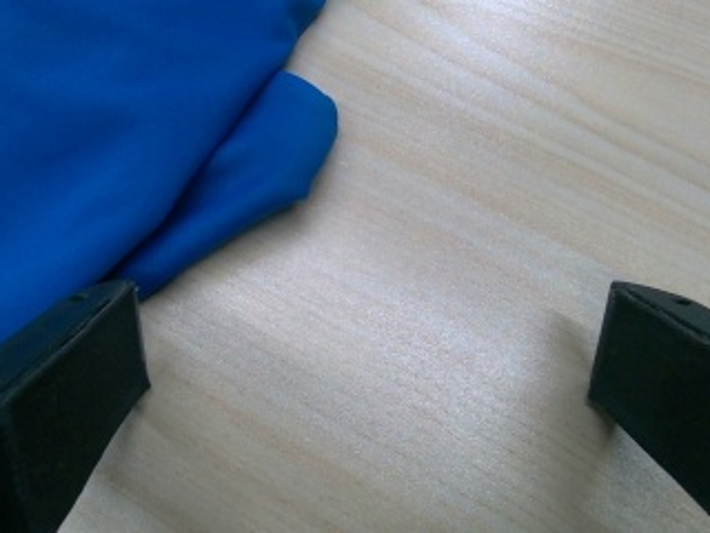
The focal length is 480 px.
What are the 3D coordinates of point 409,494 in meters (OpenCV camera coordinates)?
(0.010, 0.043, 0.092)

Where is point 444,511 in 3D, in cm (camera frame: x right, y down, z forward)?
(1.7, 4.6, 9.2)

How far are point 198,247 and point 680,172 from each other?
11.4 centimetres

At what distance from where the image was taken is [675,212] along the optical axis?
0.117 m

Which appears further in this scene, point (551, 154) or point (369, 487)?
point (551, 154)

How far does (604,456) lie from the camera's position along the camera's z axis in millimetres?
97

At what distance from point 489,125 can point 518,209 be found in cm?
2.4

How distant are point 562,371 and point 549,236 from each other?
1.20 inches

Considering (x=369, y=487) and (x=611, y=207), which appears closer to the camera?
(x=369, y=487)

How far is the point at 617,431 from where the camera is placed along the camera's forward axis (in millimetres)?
99

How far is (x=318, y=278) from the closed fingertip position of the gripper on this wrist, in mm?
12

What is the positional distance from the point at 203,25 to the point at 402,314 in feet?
0.253

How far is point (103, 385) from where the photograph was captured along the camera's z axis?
6.8 centimetres

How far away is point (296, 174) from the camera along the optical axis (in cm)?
10.2

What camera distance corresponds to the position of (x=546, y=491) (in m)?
0.094

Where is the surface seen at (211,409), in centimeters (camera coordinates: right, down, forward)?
(-2.9, 2.9, 9.5)

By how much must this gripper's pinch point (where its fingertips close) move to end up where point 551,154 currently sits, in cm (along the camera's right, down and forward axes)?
(4.7, -3.4, 0.8)

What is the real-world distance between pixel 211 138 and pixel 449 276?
59 millimetres

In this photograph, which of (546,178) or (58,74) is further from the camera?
(546,178)

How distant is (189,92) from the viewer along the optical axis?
0.099 meters

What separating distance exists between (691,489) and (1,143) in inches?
5.22

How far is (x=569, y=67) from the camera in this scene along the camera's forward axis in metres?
0.130

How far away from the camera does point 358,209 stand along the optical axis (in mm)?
112

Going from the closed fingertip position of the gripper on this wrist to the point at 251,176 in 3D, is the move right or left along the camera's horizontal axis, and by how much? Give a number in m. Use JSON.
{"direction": "left", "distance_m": 0.022}

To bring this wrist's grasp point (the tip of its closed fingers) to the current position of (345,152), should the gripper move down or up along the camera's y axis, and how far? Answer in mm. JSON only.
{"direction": "up", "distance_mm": 34}
